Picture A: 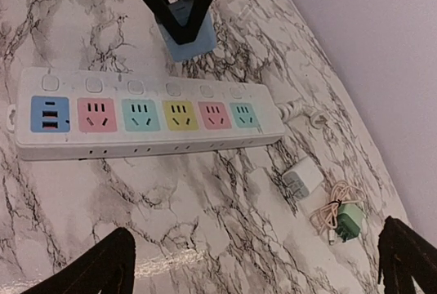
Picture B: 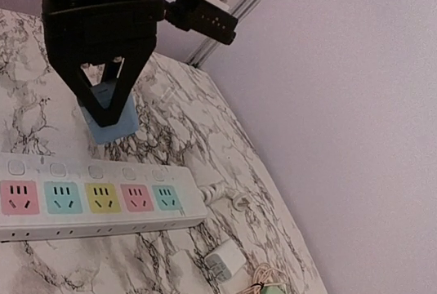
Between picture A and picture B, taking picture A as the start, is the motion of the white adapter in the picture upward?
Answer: no
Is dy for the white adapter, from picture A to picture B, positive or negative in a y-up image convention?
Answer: negative
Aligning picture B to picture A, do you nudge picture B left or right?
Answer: right
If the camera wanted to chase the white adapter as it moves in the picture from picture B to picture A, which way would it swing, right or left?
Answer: right
